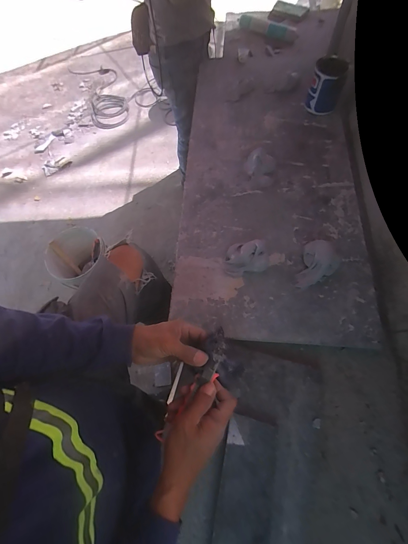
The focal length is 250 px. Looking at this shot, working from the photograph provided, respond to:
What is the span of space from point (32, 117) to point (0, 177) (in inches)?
25.48

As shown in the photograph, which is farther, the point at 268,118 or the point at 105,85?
the point at 105,85

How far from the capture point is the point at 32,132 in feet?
6.910

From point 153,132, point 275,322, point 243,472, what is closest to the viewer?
point 243,472

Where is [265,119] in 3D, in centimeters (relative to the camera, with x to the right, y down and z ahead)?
(20.4, -51.1, 84.5)

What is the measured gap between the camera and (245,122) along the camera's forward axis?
843 mm

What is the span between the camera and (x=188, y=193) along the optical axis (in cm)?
74.5

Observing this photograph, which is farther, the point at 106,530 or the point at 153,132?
the point at 153,132

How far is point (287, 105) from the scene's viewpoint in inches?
34.72

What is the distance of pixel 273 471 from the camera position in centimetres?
48.2

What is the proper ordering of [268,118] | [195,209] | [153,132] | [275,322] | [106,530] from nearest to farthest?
1. [106,530]
2. [275,322]
3. [195,209]
4. [268,118]
5. [153,132]

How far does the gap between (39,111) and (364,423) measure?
298.1 centimetres

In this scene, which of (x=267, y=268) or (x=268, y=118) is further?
(x=268, y=118)

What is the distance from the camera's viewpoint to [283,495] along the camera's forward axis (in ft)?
1.586

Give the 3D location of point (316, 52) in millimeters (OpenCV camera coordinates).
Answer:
(441, -857, 989)

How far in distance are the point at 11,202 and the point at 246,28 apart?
1.823m

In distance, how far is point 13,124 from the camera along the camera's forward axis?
206.2 cm

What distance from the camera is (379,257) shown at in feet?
2.076

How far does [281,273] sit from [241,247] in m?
0.121

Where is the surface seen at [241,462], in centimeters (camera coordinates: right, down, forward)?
(7.3, 36.8, 49.0)

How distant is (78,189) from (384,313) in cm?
194.2

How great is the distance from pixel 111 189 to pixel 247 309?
1.562 meters

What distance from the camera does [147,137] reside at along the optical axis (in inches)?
78.80
